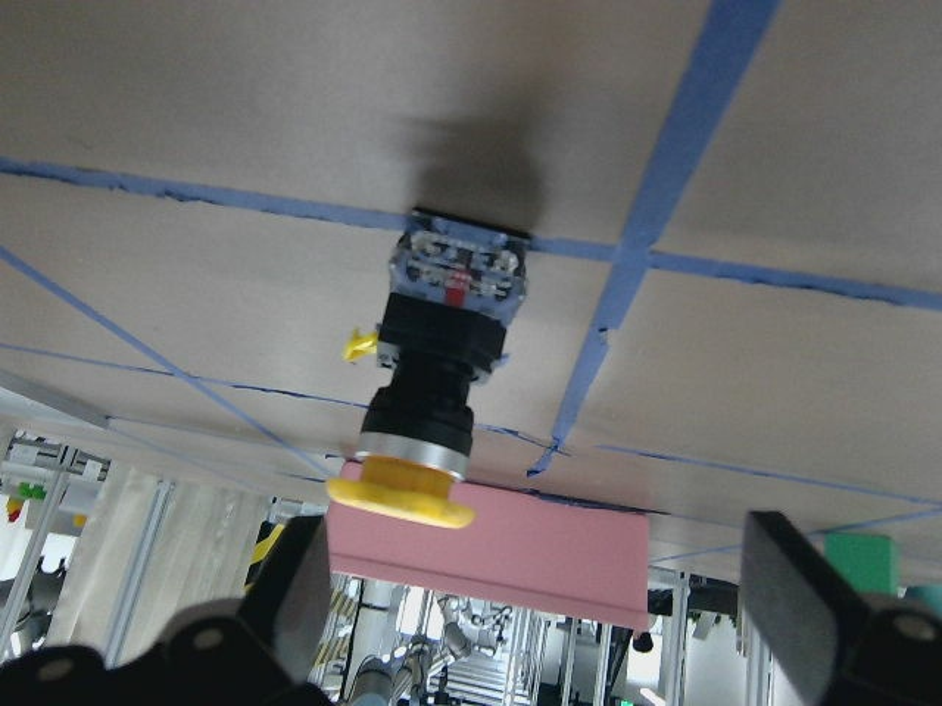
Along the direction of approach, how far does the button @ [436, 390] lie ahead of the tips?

0.021 metres

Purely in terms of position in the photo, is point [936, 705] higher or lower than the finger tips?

lower

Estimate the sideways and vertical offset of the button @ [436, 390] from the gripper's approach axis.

left by 0.024 metres, up by 0.025 metres

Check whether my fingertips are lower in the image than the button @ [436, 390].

yes

